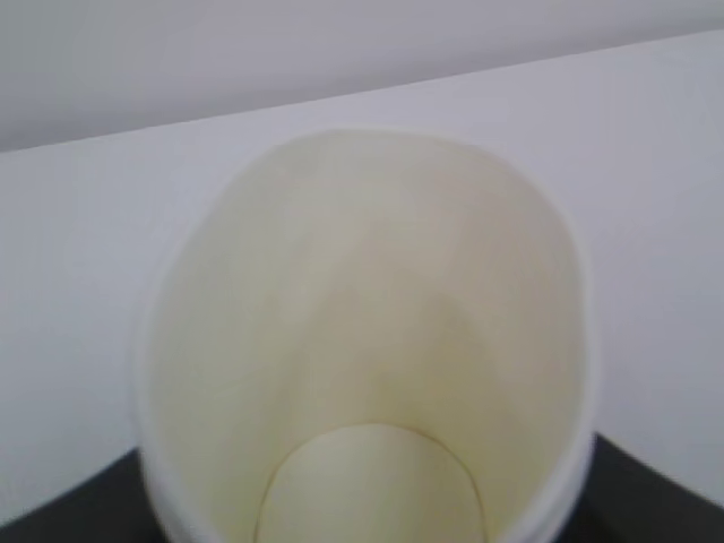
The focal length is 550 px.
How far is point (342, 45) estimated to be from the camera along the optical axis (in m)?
0.332

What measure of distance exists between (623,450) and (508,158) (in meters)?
0.148

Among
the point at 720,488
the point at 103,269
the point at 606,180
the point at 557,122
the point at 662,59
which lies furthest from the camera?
the point at 662,59

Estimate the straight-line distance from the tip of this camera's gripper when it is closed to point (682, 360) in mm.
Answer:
110

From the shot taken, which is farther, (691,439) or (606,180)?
(606,180)

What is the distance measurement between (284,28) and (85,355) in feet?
0.692

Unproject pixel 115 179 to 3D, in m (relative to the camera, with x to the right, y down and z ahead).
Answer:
(-0.116, -0.035, 0.263)

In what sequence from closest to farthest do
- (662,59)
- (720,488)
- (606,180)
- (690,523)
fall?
(690,523)
(720,488)
(606,180)
(662,59)

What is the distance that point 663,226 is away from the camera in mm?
225

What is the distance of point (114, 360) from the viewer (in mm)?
180

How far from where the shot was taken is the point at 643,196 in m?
0.242

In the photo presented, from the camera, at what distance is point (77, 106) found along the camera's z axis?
304 mm

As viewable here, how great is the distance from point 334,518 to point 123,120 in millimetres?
259

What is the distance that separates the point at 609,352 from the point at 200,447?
137mm

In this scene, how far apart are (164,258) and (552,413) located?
0.165 m

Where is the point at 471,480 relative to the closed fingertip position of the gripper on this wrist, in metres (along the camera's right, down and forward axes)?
(0.027, 0.030, 0.031)

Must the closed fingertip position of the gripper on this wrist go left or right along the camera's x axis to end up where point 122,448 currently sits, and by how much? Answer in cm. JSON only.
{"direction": "left", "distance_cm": 6.9}

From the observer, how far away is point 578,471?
0.075 meters

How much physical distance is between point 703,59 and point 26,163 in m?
0.395

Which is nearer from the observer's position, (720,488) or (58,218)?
(720,488)

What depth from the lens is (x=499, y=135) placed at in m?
0.285

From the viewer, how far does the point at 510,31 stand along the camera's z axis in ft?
1.200

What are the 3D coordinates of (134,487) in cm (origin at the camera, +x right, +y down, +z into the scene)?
(-3.0, 3.0, 7.3)

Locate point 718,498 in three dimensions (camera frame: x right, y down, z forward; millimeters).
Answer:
(90, 62, 140)

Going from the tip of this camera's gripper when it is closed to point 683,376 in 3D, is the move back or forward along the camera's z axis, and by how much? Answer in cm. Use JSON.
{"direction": "forward", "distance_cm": 4.9}

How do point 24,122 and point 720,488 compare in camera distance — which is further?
point 24,122

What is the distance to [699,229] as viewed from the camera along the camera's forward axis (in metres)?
0.223
